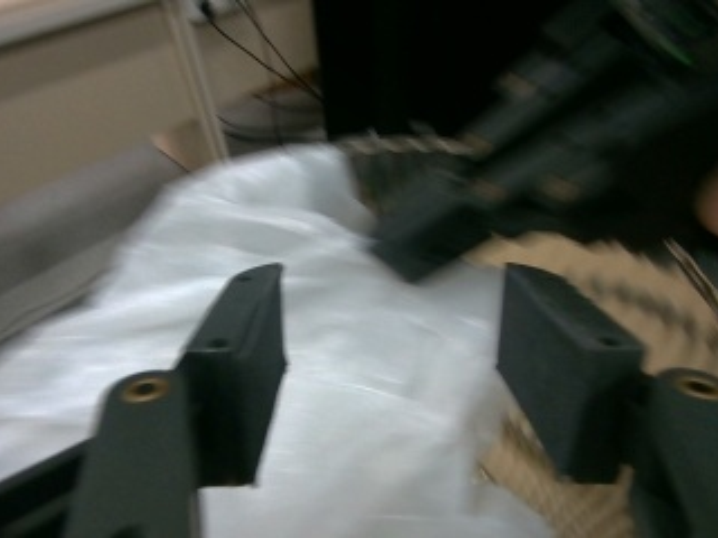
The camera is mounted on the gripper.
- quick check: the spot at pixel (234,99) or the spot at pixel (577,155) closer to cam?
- the spot at pixel (577,155)
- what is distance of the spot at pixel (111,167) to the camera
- 77.8 in
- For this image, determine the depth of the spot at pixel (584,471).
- 3.1 in
